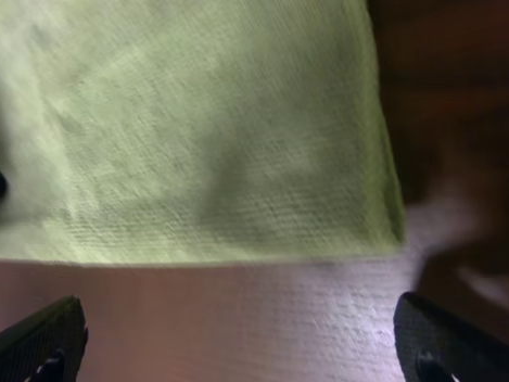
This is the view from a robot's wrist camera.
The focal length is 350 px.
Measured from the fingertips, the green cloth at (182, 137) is 7.2cm away.
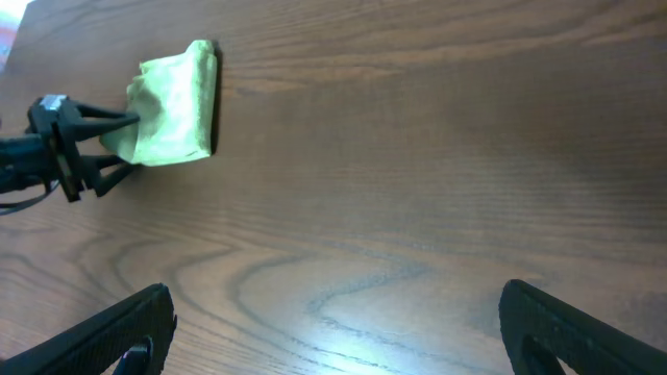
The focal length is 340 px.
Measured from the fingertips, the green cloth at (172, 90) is 43.8cm away.
